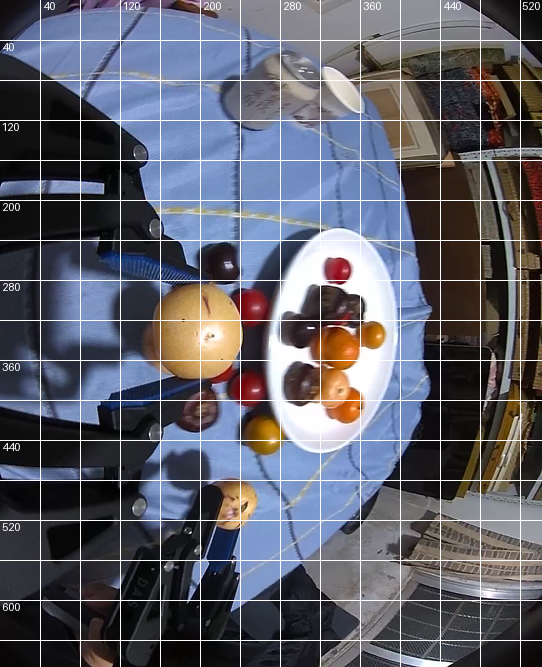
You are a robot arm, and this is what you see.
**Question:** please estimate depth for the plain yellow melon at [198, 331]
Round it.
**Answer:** Its depth is about 10 centimeters.

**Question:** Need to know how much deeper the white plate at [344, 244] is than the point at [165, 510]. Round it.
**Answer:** by 11 centimeters

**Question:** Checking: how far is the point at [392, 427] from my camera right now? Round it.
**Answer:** 46 centimeters.

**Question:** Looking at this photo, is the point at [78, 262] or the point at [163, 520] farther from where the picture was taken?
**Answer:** The point at [163, 520] is further.

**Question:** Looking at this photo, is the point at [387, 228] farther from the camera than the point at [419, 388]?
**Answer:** no

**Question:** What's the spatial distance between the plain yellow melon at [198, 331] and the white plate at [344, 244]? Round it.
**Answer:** roughly 24 centimeters

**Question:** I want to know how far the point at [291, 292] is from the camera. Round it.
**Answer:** Looks like 25 centimeters.

